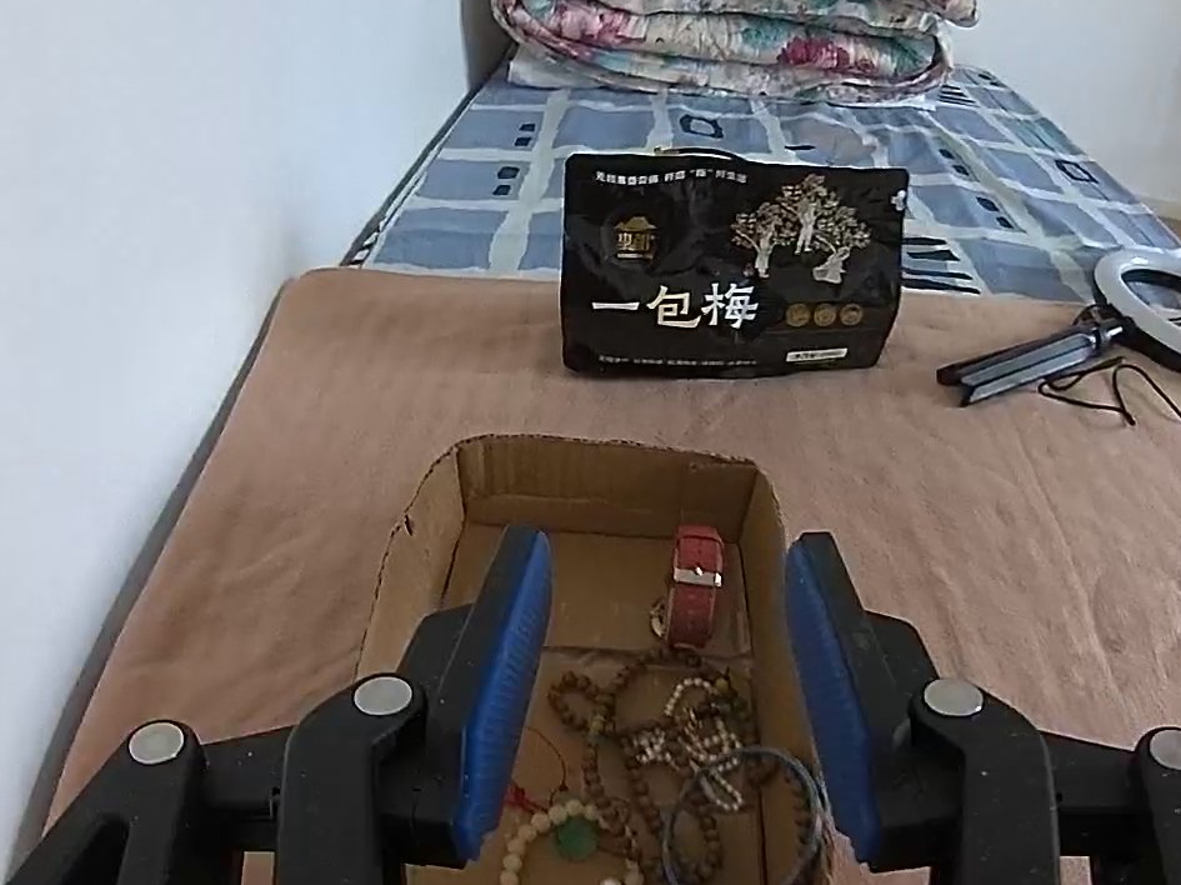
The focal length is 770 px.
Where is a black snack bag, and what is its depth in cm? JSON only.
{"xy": [697, 268], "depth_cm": 51.1}
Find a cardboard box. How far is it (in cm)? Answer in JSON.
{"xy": [607, 505], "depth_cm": 41.0}
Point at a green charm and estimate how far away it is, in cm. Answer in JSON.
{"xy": [573, 838], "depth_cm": 26.9}
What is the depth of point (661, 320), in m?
0.512
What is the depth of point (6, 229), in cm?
26.1
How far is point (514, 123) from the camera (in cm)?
100.6
